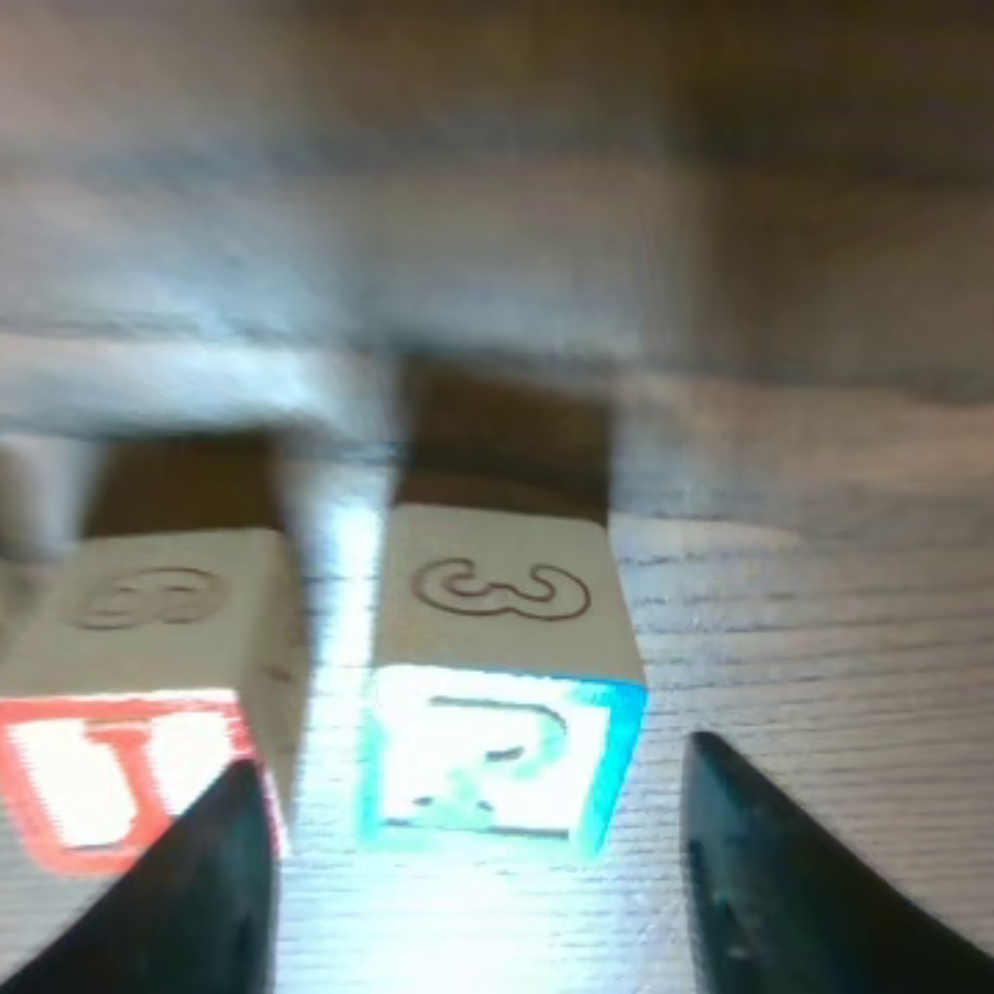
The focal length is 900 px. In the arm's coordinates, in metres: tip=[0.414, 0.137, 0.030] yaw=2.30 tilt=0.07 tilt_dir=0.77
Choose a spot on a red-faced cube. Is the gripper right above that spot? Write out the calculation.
Red-faced cube: at (150, 675)
Where the gripper would land: (450, 773)
Error right in the picture ≈ -0.033 m
Error up in the picture ≈ 0.012 m
Picture right, in the arm's axes = (cos(yaw), sin(yaw)) = (cos(2.30), sin(2.30)) = (-0.666, 0.746)
Picture up, in the arm's axes = (-sin(yaw), cos(yaw)) = (-0.746, -0.666)
Move = error right × picture right + error up × picture up = -0.033 × (-0.666, 0.746) + 0.012 × (-0.746, -0.666) = (0.013, -0.033) m
New position = tip + move = (0.414, 0.137) + (0.013, -0.033) = (0.427, 0.104) m
Length of the move = √(0.013² + (-0.033)²) = 0.035 m
Lined up (within 0.02 m)? 0.035 ≥ 0.02, so no
